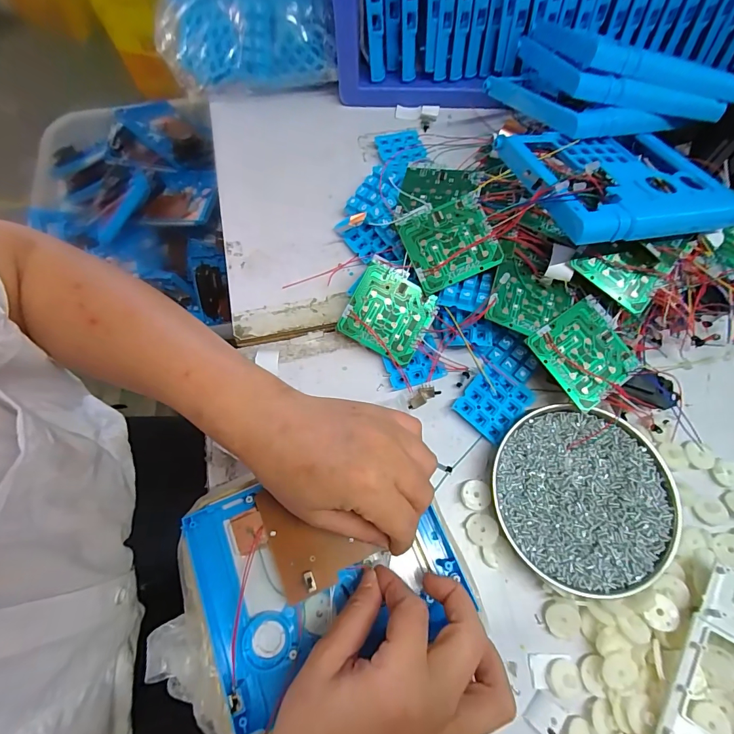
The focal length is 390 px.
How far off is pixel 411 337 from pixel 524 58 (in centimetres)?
32.6

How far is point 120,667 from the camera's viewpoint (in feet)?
0.965

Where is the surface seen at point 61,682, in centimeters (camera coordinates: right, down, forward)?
(-17.7, 18.3, 22.5)

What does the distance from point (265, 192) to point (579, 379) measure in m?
0.379

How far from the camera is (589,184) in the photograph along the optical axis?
310 mm

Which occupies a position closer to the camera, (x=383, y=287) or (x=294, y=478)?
(x=294, y=478)

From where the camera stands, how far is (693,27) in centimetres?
41.3

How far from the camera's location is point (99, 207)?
770 mm

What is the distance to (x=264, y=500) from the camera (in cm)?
27.4

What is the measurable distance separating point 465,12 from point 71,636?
2.043ft

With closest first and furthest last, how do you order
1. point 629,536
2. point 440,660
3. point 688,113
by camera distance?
point 440,660 < point 629,536 < point 688,113

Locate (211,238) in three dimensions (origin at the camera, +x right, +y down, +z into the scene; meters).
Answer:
(-0.328, -0.270, 0.820)

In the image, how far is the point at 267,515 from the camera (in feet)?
0.893

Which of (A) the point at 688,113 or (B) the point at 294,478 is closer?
(B) the point at 294,478

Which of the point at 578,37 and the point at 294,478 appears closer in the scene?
the point at 294,478

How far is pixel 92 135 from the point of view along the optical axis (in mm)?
802

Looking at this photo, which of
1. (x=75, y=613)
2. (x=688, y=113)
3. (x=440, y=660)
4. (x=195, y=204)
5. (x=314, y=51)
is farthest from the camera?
(x=195, y=204)

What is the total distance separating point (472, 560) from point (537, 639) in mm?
67

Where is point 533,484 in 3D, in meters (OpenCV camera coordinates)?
(0.134, 0.095, 0.313)

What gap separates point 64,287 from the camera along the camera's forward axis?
0.850 ft

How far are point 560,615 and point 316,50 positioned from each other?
0.590 m

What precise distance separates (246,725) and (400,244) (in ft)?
1.186

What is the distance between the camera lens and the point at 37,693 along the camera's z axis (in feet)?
0.692
